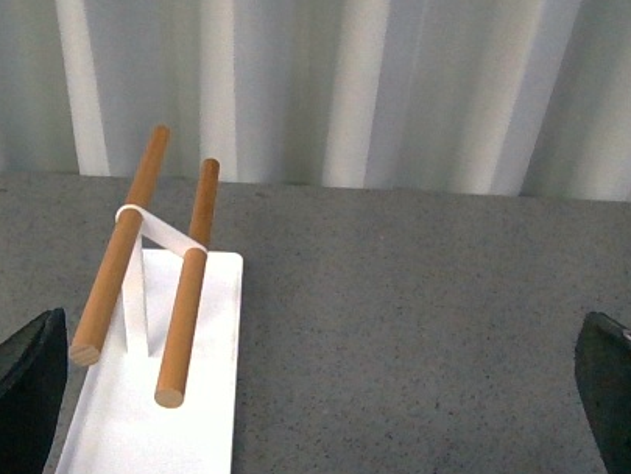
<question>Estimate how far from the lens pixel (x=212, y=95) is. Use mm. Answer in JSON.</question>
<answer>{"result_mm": 637}</answer>
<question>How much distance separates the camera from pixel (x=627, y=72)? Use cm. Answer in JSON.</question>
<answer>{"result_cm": 66.3}</answer>
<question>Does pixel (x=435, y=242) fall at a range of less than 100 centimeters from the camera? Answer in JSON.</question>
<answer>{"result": true}</answer>
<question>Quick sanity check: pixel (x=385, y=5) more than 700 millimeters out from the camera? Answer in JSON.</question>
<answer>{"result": false}</answer>
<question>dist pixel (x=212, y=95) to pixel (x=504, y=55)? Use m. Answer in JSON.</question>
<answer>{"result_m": 0.300}</answer>
